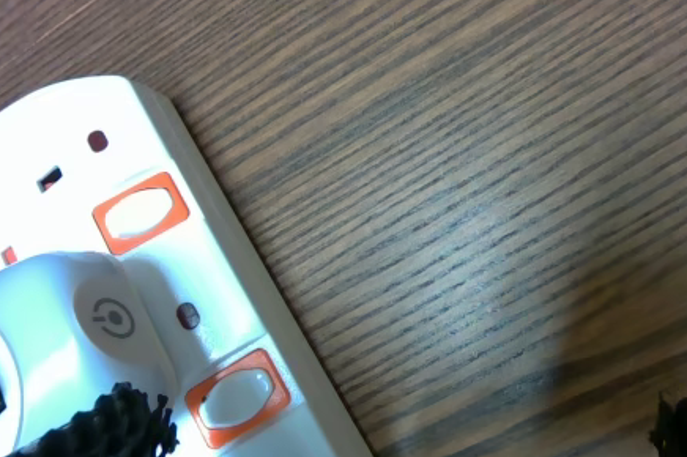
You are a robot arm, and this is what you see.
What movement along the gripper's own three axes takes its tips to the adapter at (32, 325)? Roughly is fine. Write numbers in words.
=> Seven centimetres left, two centimetres up and one centimetre forward
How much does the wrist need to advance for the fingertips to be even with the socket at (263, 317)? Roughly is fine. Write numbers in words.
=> Four centimetres
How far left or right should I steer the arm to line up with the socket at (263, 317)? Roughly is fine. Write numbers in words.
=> Four centimetres left
